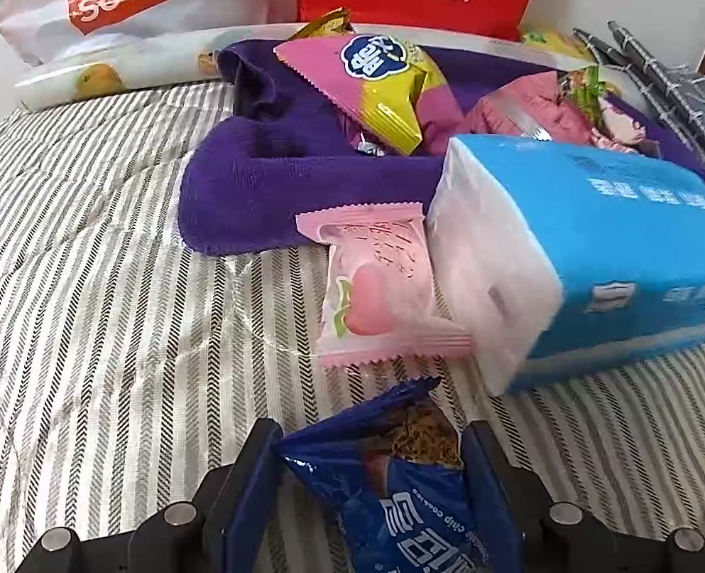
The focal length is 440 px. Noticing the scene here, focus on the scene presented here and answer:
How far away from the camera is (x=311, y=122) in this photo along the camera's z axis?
264 millimetres

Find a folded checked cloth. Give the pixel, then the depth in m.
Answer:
(699,124), 0.311 m

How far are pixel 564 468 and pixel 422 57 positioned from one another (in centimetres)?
20.1

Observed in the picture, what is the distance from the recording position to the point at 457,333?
14.8 cm

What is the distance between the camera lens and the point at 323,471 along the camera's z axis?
0.330 ft

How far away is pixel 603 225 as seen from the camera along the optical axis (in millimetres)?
119

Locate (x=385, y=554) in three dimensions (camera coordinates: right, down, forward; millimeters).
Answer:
(7, 63, 89)

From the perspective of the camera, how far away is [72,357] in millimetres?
138

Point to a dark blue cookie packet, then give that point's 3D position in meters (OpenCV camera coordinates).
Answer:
[408, 529], at (0.013, 0.056, 0.090)

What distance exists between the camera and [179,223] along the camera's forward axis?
0.569 ft

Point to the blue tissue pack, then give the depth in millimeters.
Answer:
(607, 252), 111 millimeters

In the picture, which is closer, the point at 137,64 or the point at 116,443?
the point at 116,443

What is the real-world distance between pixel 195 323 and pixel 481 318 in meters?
0.102

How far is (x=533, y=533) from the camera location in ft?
0.212

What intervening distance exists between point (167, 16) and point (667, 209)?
1.210ft

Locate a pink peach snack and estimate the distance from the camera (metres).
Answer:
(380, 295), 0.141 metres

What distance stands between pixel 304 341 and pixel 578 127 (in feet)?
0.584

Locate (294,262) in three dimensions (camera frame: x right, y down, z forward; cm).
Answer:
(-2.4, -1.0, 18.1)

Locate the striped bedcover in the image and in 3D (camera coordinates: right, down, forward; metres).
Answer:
(25, 359), at (-0.129, 0.026, 0.135)

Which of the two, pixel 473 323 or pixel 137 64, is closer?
pixel 473 323

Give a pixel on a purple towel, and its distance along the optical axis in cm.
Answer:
(266, 167), 16.2 cm

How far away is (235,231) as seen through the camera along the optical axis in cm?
17.1

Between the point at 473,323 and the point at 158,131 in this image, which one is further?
the point at 158,131
